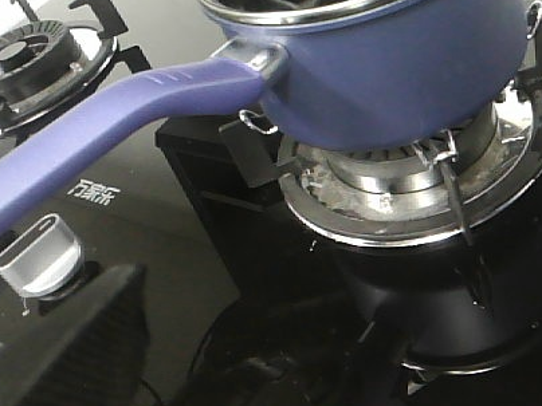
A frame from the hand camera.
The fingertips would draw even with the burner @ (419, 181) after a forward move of 22 cm.
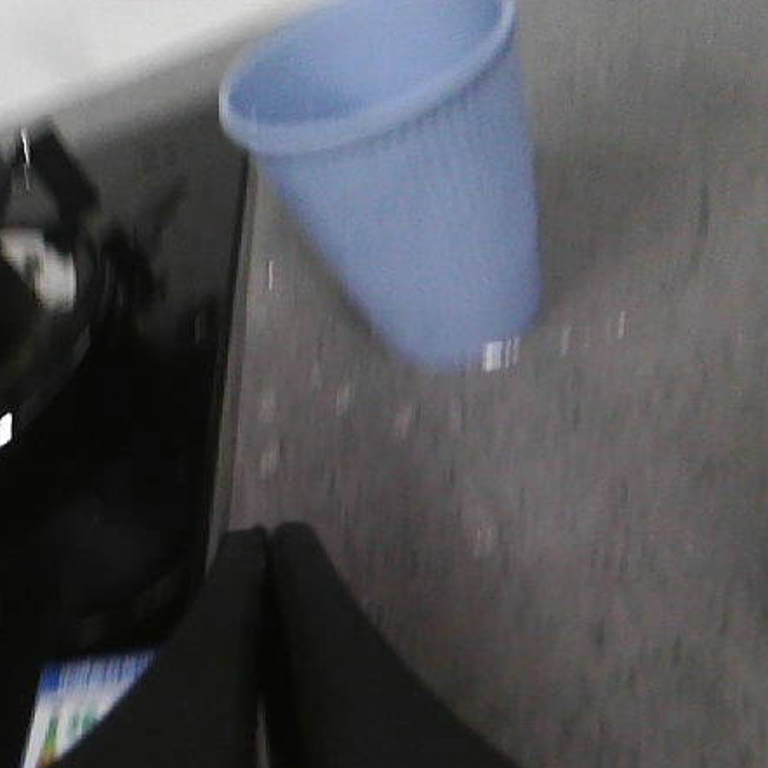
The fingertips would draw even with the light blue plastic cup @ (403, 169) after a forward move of 11 cm.
